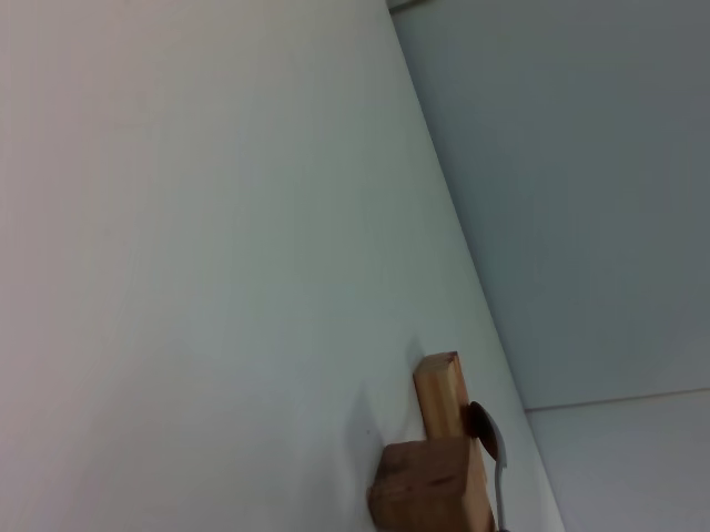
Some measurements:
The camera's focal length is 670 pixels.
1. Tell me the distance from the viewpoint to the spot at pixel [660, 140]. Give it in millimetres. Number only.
444
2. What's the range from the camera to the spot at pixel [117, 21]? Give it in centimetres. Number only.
12.8
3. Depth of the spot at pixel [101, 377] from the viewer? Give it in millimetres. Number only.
105
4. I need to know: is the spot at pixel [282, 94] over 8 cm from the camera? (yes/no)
Yes
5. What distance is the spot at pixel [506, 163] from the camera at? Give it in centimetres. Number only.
46.7
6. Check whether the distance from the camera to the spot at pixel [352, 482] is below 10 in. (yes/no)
Yes
